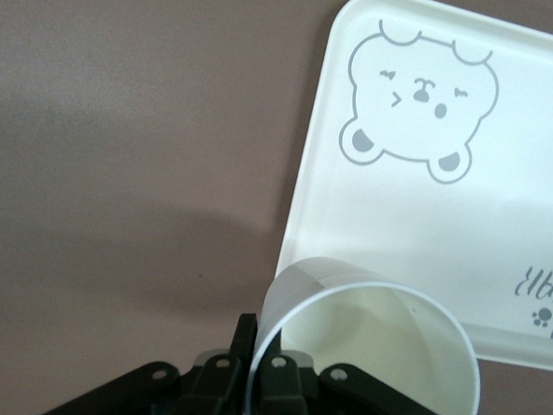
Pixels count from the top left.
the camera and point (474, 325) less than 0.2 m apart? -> no
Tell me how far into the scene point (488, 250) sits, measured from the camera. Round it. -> about 0.26 m
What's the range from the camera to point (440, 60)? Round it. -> about 0.23 m
